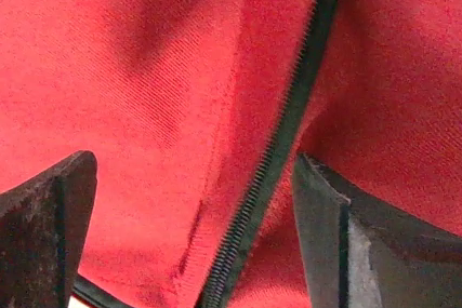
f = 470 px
Q1. How far should the hand move laterally to line up with the red fabric at (15, 13)? Measure in millimetres. Return JSON. Count right as positive.
A1. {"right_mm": -62}

Q2. How far forward must the end effector still travel before its fingertips draw even with the red fabric at (15, 13)? Measure in millimetres. Return JSON.
A2. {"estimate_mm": 47}

